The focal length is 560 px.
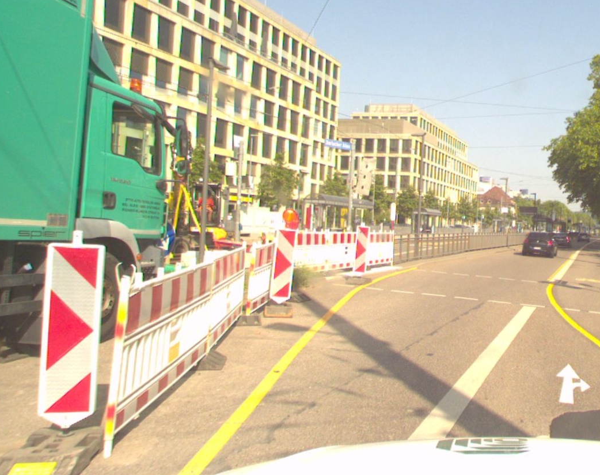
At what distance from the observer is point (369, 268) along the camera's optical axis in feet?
47.9

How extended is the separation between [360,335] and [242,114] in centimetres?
6166

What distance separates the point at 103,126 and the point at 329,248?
762cm

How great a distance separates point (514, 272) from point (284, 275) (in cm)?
908

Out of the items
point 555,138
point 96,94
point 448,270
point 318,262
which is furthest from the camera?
point 555,138

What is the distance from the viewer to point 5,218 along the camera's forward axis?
18.8 feet

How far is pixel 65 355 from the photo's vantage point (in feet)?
13.5

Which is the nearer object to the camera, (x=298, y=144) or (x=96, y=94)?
(x=96, y=94)

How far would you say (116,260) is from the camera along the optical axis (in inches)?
166

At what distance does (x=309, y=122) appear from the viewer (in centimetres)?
7813

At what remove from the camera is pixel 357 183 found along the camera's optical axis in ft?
49.7

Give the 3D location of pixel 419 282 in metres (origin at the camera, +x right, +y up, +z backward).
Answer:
(2.64, -0.99, -12.14)

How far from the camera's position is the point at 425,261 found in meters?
18.2

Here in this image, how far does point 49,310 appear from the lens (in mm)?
4181

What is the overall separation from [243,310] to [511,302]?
464 centimetres

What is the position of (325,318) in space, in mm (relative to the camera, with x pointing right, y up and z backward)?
(406, -1095, -7949)

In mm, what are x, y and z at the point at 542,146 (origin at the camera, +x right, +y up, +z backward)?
(20659, 7789, -44583)

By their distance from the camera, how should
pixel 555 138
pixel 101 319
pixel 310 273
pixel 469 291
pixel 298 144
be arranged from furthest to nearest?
pixel 298 144 > pixel 555 138 > pixel 310 273 > pixel 469 291 > pixel 101 319

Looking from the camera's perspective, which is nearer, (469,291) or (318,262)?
(469,291)

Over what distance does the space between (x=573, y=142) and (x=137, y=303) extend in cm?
3874

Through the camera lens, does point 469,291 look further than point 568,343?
Yes

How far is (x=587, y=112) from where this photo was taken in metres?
36.3

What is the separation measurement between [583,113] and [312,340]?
132 feet
